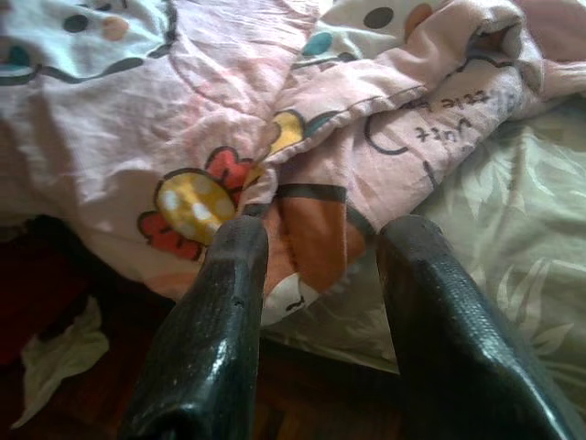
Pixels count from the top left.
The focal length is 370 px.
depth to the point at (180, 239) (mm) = 291
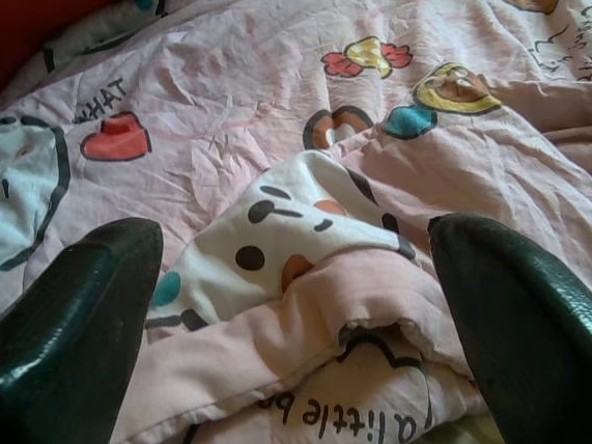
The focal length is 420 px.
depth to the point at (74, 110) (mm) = 401
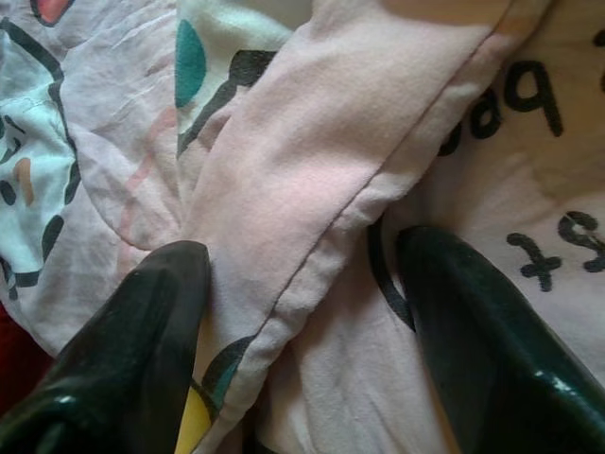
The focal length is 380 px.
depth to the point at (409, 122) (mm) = 77
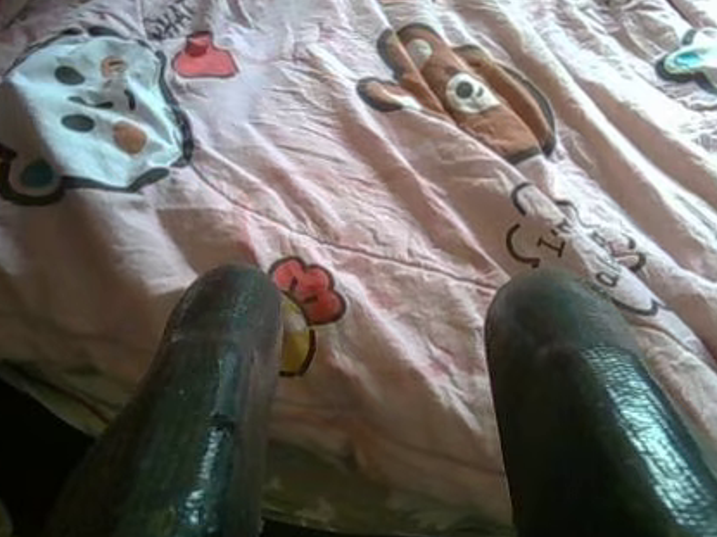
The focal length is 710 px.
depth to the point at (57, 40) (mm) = 585
